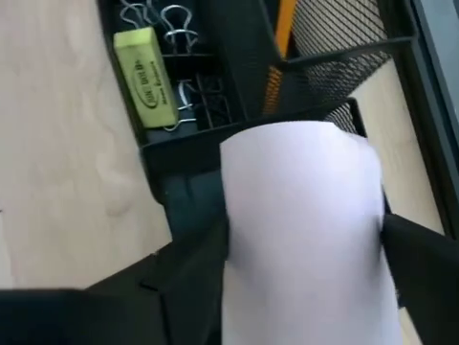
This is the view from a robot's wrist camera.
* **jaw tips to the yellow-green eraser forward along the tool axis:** 6.9 centimeters
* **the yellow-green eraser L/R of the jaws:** left
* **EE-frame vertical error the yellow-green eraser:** up 4.6 centimeters
